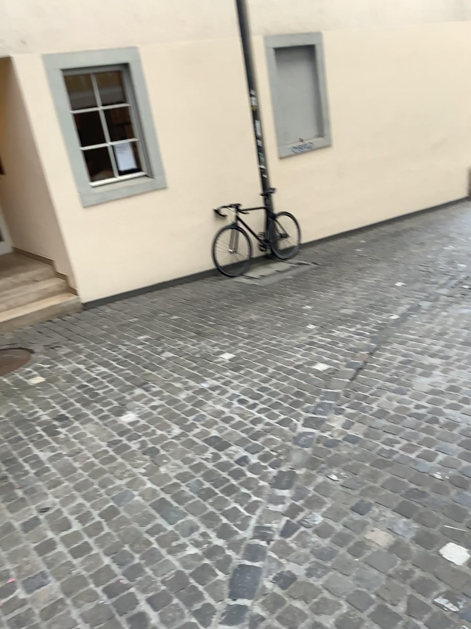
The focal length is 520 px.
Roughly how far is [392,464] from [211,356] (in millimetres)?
1964

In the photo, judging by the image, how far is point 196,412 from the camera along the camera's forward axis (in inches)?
132

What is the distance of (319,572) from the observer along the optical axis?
1.97 meters

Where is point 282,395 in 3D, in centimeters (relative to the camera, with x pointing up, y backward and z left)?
(-58, -344, -31)

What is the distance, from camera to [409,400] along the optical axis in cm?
313

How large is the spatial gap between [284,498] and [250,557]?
386mm

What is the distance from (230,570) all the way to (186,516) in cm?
40

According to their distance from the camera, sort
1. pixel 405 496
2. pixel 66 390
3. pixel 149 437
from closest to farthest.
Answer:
pixel 405 496, pixel 149 437, pixel 66 390

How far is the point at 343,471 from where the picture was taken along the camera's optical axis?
2.56 meters

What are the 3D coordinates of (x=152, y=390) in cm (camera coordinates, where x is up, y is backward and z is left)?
(-59, -373, 59)

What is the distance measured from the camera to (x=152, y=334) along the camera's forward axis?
4.88 meters

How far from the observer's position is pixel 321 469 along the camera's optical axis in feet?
8.55

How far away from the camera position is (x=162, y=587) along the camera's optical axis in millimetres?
2008

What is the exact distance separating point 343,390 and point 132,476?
1445mm

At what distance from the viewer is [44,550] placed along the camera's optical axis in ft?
7.48

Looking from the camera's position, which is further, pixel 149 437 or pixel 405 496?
pixel 149 437

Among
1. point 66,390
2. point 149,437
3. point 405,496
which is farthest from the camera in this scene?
point 66,390

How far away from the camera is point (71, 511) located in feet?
8.24

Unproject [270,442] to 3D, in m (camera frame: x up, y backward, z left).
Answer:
(-0.75, -2.91, -0.20)

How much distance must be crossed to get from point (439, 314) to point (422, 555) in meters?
2.87

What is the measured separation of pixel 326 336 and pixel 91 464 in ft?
7.31
